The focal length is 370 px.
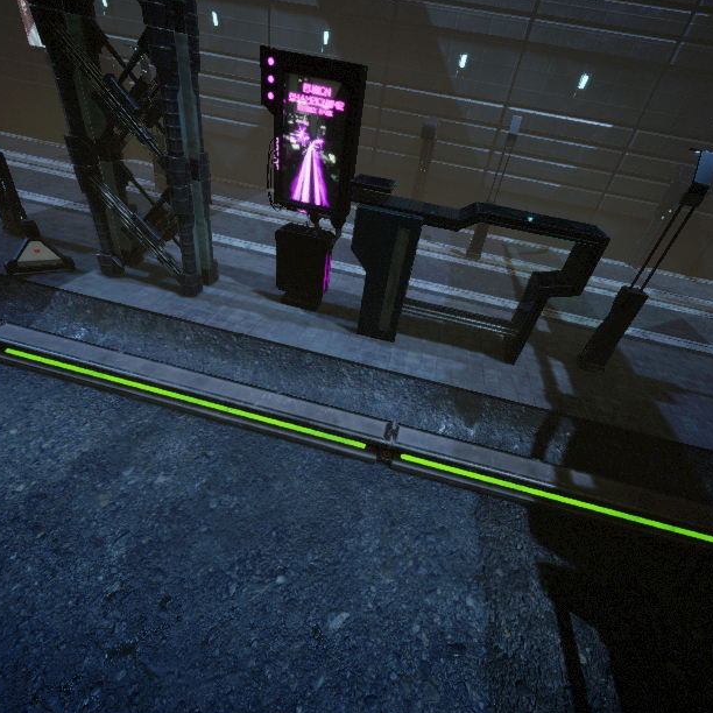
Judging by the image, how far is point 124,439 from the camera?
8.02m

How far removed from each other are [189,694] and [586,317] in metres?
15.0

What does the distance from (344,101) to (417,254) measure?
8884 mm

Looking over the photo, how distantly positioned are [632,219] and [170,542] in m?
23.9

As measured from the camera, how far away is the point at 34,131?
2357cm

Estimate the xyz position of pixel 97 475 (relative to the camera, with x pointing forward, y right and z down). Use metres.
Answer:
(7.29, -4.98, 2.29)

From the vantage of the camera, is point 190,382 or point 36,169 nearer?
point 190,382

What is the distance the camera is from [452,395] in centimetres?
932

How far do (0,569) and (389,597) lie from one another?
6.07 m

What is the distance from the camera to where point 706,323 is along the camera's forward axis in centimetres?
1481

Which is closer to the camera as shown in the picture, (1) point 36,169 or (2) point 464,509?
(2) point 464,509

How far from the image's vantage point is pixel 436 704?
5249mm

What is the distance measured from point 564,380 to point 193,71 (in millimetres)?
12018

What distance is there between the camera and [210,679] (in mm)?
5154

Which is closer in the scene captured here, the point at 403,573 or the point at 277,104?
the point at 403,573

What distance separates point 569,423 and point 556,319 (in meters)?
5.39

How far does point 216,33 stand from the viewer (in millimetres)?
18574

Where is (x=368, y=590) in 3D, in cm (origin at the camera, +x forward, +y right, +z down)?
(630, 21, 391)

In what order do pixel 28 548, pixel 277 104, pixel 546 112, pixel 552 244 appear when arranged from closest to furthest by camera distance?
pixel 28 548
pixel 277 104
pixel 546 112
pixel 552 244

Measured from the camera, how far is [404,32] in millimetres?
16915

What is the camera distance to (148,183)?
1939 cm

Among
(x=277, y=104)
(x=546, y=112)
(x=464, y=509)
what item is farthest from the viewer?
(x=546, y=112)

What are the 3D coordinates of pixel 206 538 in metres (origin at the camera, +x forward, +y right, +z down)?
(6.62, -2.62, 3.19)
